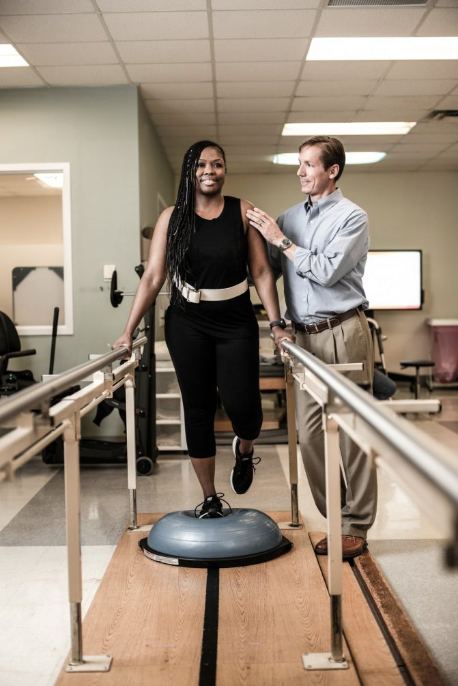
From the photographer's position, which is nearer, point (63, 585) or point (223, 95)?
point (63, 585)

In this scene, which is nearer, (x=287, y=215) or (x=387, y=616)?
(x=387, y=616)

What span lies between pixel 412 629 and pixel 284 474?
215 cm

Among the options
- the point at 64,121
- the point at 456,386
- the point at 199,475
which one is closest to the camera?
the point at 199,475

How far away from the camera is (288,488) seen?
12.1 feet

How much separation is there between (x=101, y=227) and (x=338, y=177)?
279cm

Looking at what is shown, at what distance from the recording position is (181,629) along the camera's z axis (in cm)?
185

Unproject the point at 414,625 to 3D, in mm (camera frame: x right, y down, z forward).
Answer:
(560, 853, 1983)

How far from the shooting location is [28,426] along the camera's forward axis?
1255mm

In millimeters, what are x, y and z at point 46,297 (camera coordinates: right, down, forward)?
(-1432, -359, 5167)

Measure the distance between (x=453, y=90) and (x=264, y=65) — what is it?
1651 millimetres

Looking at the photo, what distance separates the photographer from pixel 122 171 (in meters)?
4.90

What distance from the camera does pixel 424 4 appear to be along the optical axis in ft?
12.1

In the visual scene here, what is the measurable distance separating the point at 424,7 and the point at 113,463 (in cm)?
329

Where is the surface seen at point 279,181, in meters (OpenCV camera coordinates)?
(0.65, -2.08, 8.47)

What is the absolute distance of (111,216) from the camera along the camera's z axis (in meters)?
4.90

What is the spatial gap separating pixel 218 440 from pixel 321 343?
2.52m

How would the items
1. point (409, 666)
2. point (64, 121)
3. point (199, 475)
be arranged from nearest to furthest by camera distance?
point (409, 666) < point (199, 475) < point (64, 121)

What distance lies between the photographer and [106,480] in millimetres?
3931

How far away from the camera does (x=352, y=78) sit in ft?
15.9

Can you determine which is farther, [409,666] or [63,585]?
[63,585]

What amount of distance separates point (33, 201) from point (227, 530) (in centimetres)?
375

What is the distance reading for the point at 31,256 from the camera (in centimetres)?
534
